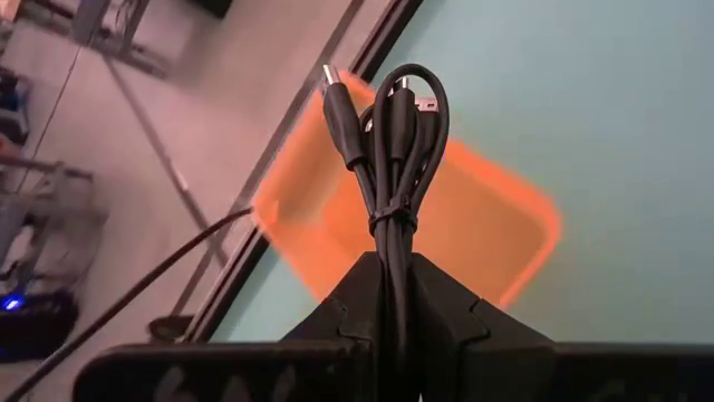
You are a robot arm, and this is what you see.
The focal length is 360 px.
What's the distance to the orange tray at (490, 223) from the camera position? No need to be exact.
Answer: 24 cm
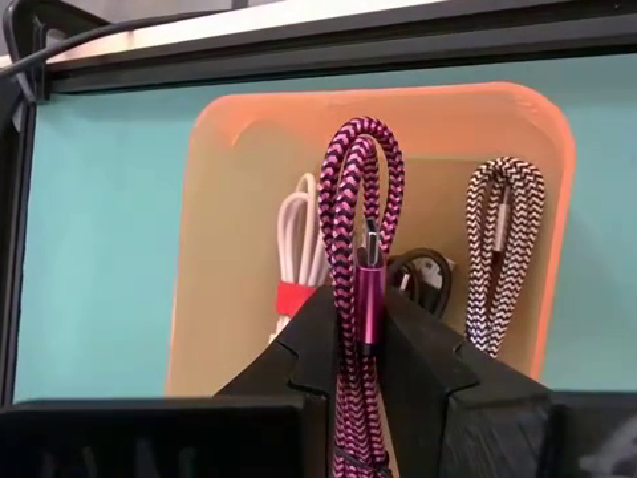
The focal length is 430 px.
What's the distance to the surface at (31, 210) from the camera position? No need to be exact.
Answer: 34 cm
